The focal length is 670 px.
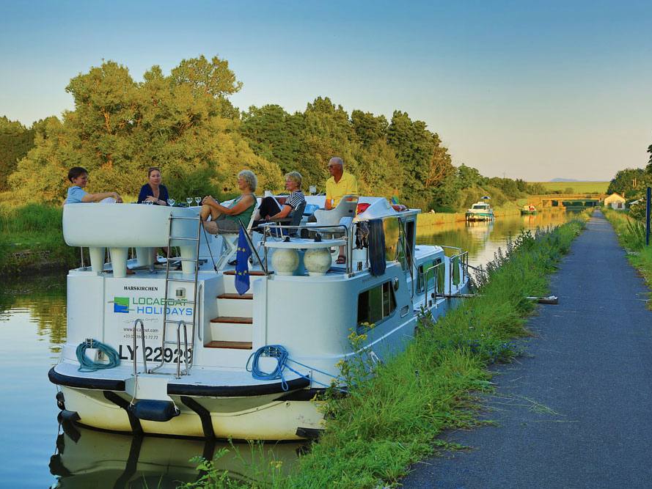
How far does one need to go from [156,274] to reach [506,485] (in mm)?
4963

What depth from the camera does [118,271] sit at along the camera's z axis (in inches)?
298

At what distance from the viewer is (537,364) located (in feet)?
25.3

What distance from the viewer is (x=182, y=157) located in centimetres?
4194

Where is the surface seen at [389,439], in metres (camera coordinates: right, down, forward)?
(0.51, 1.56, 5.32)

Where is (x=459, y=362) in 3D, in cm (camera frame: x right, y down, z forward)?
(142, 125, 708)

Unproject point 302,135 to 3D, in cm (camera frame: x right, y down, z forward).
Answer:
(-229, -1065, 6479)

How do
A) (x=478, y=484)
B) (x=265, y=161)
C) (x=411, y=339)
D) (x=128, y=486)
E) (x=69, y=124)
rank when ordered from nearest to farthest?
(x=478, y=484) < (x=128, y=486) < (x=411, y=339) < (x=69, y=124) < (x=265, y=161)

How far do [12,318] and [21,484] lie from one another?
928cm

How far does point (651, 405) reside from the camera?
6.23 m

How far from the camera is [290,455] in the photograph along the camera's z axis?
23.3 feet

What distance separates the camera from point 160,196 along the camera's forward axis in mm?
9390

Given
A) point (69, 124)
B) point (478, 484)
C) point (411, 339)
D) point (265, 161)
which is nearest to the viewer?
point (478, 484)

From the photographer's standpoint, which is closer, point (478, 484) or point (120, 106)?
point (478, 484)

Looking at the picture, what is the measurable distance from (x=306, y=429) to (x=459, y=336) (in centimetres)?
219

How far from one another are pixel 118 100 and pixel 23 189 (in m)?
8.29

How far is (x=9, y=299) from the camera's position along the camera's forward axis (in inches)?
706

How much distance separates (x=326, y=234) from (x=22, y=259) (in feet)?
60.2

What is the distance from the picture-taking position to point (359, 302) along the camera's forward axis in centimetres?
776

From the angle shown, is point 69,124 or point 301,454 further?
point 69,124

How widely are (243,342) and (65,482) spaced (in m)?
2.35

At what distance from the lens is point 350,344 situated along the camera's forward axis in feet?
23.6

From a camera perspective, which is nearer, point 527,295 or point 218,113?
point 527,295
